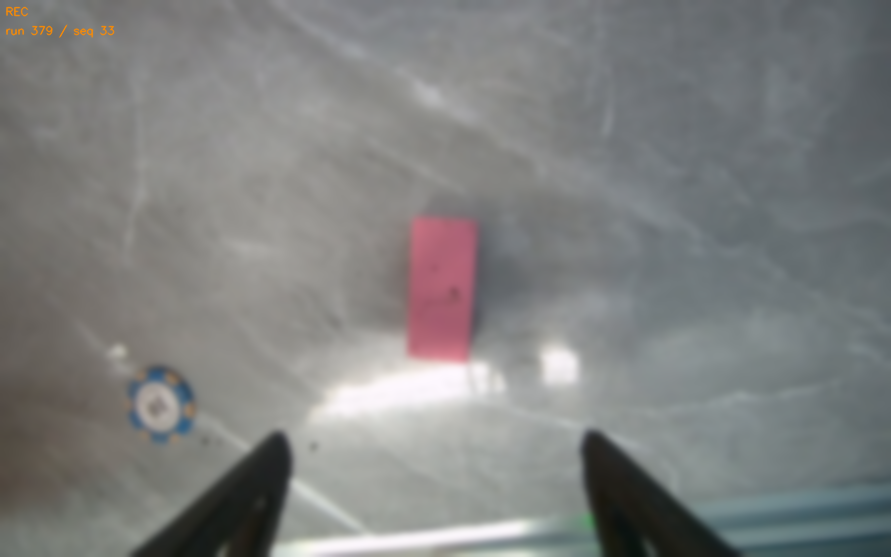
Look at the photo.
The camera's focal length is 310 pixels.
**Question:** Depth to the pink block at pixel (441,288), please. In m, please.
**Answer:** 0.138 m

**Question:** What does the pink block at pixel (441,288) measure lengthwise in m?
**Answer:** 0.059 m

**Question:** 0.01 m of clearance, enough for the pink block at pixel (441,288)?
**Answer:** No

